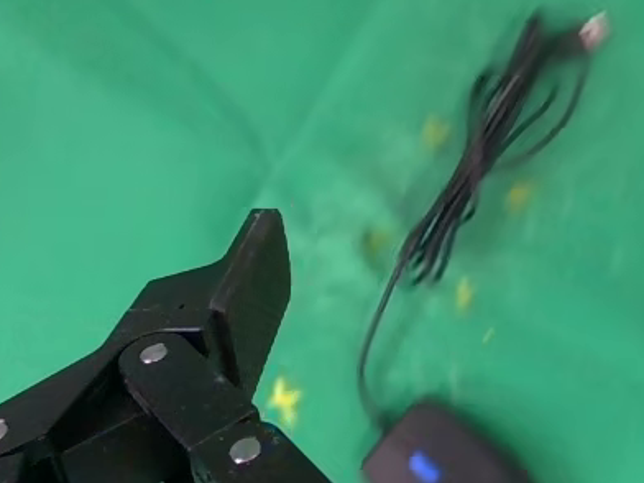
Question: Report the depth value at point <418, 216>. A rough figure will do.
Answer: roughly 35 cm

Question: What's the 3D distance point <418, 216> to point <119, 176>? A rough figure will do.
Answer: roughly 13 cm

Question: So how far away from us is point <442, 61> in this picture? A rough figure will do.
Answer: roughly 33 cm

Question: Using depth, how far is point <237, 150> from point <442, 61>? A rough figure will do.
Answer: roughly 10 cm

